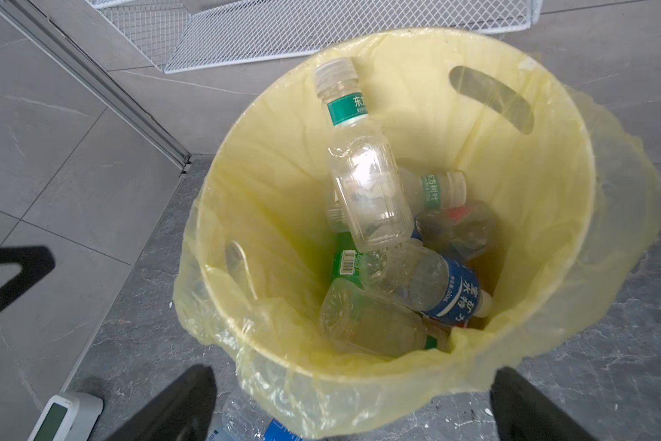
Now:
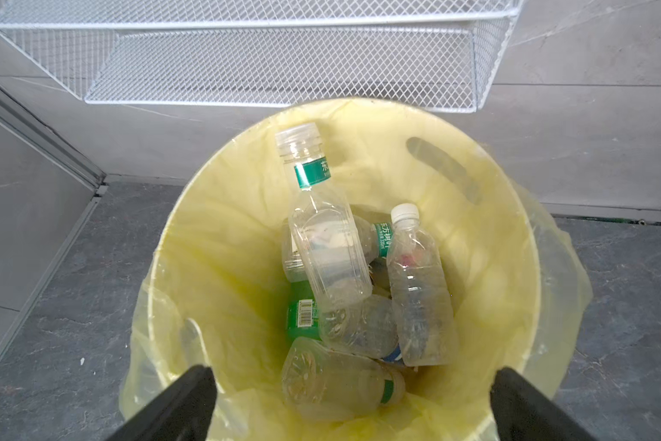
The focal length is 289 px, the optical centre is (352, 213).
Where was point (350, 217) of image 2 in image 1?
[385, 152]
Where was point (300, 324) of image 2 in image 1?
[342, 272]
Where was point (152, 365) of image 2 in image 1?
[197, 262]
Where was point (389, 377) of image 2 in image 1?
[433, 334]
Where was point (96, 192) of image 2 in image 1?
[183, 170]
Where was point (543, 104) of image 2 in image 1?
[632, 28]
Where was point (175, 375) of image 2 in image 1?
[210, 268]
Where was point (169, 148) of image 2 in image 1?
hidden
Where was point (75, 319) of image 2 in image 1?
[166, 270]
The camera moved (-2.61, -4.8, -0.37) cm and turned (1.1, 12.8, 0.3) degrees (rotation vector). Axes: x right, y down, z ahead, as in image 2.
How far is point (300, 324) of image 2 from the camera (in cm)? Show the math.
Match in image 1: (342, 272)
Lens distortion: small, but non-square pixels can throw off triangulation
Depth by eye ≈ 34.7 cm
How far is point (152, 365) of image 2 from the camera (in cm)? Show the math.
Match in image 1: (197, 262)
Lens distortion: small, but non-square pixels can throw off triangulation
Depth by eye ≈ 16.5 cm
